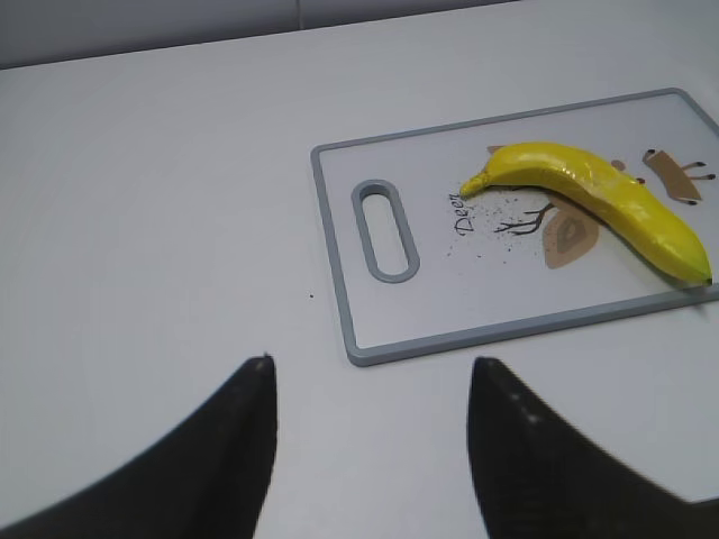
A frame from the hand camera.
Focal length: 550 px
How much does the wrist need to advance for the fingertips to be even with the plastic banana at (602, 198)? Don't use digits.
Thirty-one centimetres.
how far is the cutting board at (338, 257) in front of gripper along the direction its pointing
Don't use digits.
Thirty centimetres.
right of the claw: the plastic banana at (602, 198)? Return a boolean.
True
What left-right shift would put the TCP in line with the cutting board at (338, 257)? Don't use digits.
Two centimetres to the left.
